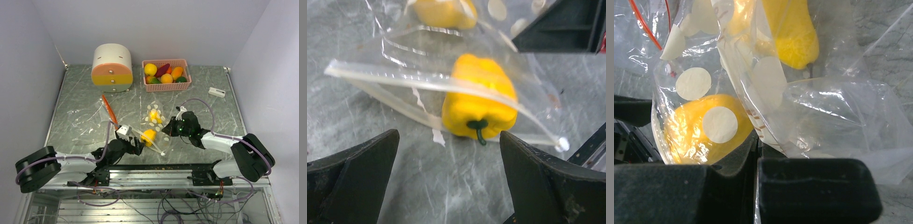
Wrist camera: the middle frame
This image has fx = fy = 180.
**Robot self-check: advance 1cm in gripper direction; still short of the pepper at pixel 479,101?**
Yes.

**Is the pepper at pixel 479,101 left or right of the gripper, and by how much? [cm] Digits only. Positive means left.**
-1.8

